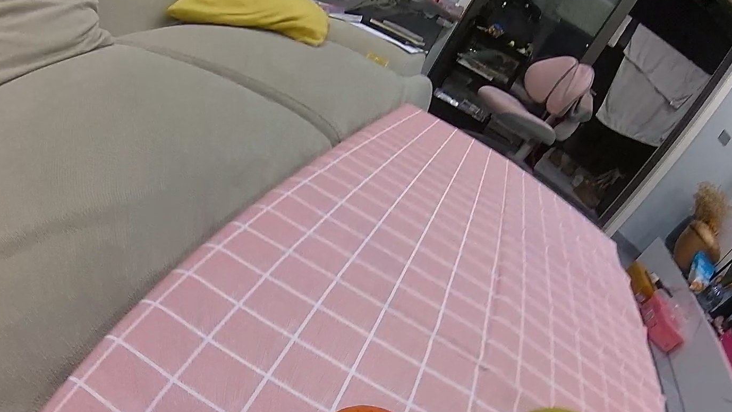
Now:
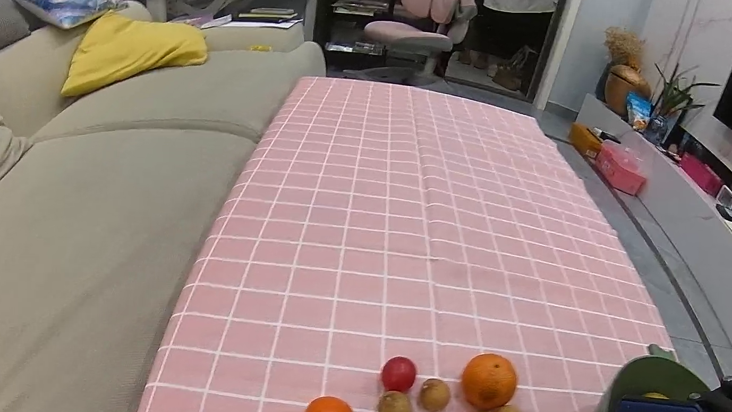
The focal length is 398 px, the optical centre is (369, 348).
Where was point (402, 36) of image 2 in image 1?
[512, 111]
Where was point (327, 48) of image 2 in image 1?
[435, 93]
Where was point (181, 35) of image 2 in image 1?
[308, 9]
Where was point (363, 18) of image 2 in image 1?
[481, 79]
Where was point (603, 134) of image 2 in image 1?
[659, 283]
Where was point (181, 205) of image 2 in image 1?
[222, 172]
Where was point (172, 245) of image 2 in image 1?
[188, 212]
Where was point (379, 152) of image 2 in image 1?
[460, 213]
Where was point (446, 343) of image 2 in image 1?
out of view
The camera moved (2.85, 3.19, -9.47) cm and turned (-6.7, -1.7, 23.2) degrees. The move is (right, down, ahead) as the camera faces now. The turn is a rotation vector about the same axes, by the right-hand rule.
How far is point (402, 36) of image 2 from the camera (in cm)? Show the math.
Match in image 1: (512, 111)
Lens distortion: too large to triangulate
Depth by eye: about 156.2 cm
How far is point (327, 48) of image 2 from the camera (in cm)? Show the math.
Match in image 1: (435, 93)
Lens distortion: too large to triangulate
Depth by eye: about 200.4 cm
